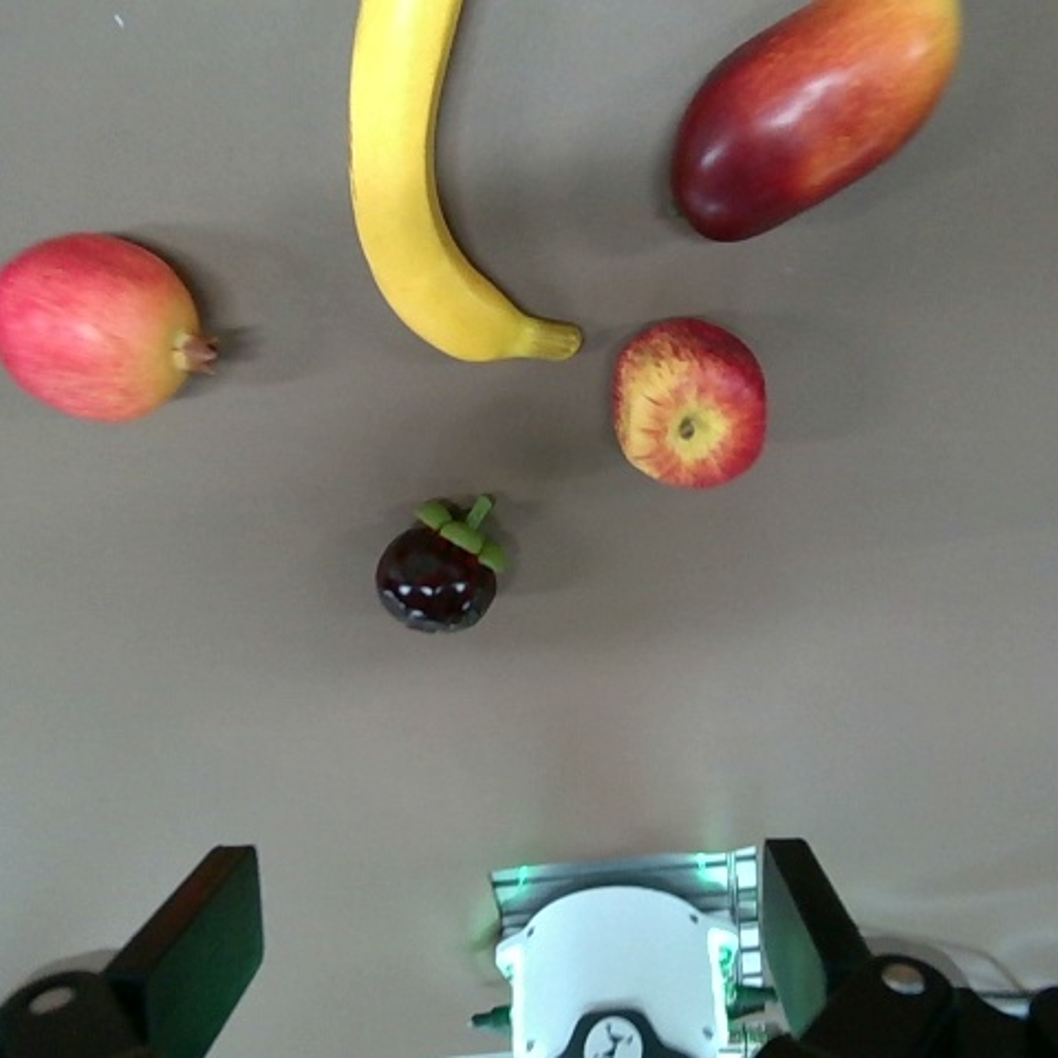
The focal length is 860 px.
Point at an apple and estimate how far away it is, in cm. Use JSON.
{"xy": [688, 384], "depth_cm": 35.6}
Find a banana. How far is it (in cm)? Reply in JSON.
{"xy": [435, 287], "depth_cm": 36.0}
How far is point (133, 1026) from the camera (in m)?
0.105
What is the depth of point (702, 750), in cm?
55.9
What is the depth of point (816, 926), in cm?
11.9
